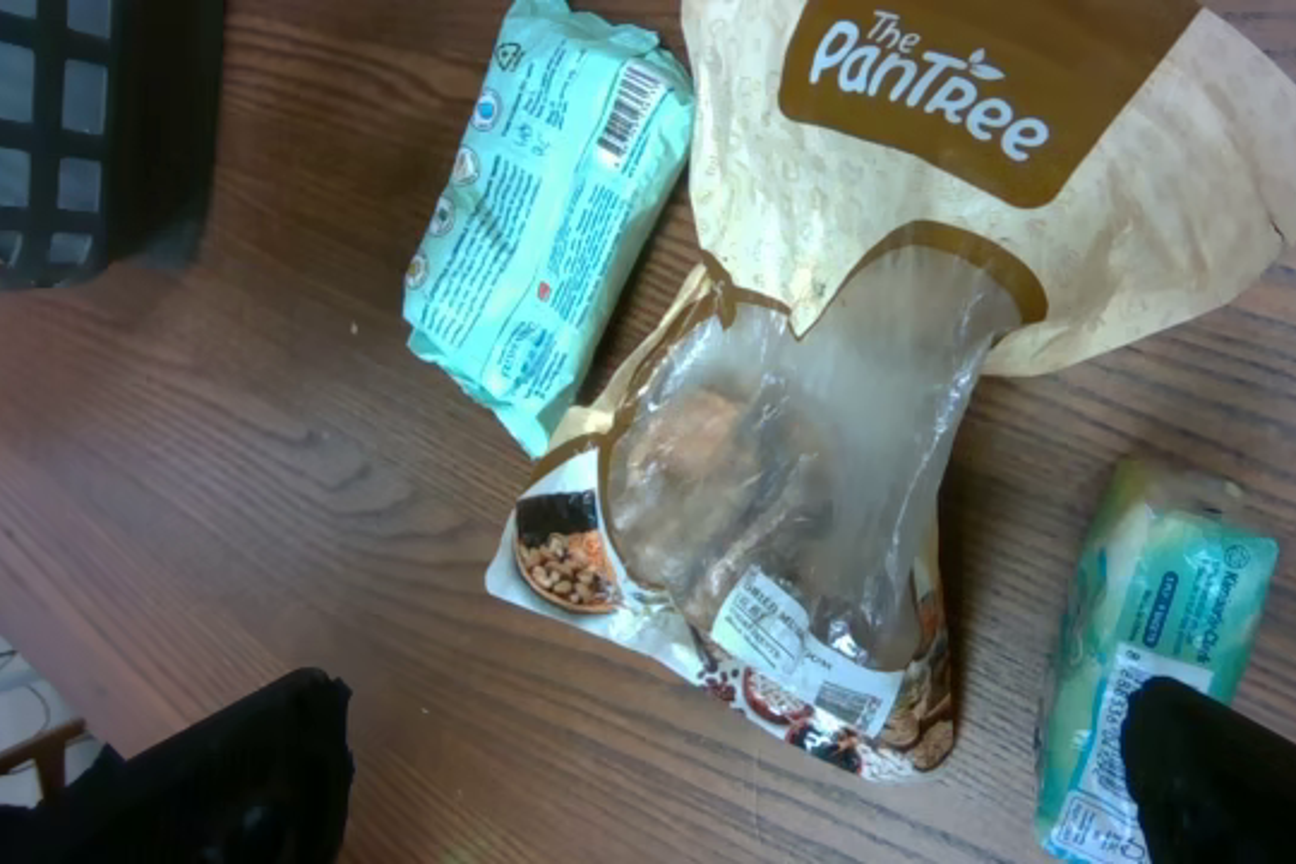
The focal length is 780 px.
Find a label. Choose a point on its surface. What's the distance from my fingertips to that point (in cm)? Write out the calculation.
Where the fingertips would meet: pixel (752, 715), depth ≈ 9.5 cm
Label: pixel (987, 85), depth ≈ 14.6 cm
Forward = object depth - fingertip depth = 14.6 - 9.5 = 5.1 cm
Right of the fingertips ≈ 4.4 cm
Down from the fingertips ≈ -10.0 cm
Straight-line distance = √(forward² + right² + down²) = √(5.1² + 4.4² + (-10.0)²) = 12.1 cm
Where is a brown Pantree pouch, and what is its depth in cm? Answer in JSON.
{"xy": [1009, 178], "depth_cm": 13.9}
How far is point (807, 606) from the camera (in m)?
0.18
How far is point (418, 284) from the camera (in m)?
0.25
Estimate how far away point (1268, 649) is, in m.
0.18
